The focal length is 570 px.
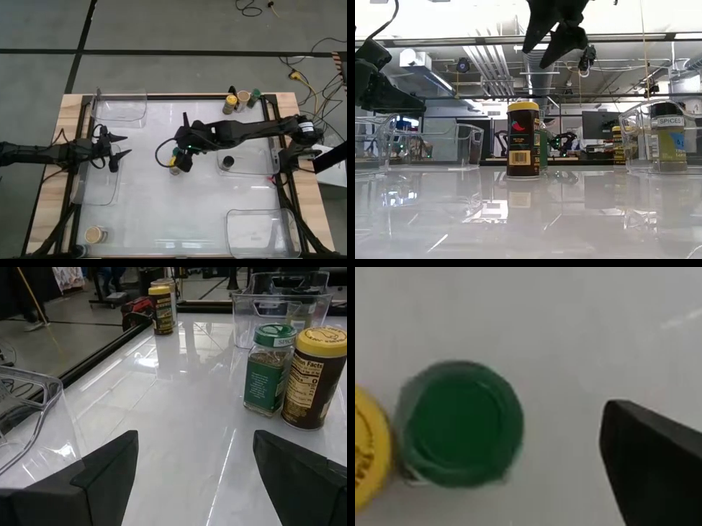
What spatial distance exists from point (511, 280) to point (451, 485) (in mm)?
164

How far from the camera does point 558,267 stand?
13.11 inches

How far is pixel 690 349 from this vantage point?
1.120ft

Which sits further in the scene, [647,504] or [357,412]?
[357,412]

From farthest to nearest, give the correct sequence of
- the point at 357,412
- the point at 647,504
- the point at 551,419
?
the point at 551,419 → the point at 357,412 → the point at 647,504

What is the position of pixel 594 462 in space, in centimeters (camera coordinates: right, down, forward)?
(3.2, 3.4, 32.0)

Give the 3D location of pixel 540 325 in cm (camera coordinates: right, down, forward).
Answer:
(0.6, -4.0, 32.6)

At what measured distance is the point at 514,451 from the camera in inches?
7.86

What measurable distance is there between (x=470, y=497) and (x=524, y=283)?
123mm

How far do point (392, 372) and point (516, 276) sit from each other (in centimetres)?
9.0

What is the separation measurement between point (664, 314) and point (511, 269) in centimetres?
9.0

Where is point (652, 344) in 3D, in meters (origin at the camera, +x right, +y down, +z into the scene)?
(0.066, -0.030, 0.337)

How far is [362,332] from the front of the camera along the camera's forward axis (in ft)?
0.994

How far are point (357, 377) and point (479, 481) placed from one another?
0.133 m

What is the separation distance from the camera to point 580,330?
1.082ft

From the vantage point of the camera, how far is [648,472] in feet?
0.326

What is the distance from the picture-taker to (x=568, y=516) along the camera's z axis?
0.312 meters

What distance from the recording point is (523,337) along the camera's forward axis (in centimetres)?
32.2

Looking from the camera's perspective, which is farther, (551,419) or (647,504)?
(551,419)

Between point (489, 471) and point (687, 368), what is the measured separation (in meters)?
0.178

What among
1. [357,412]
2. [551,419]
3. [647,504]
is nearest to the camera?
[647,504]

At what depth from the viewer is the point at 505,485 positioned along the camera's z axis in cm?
30.8
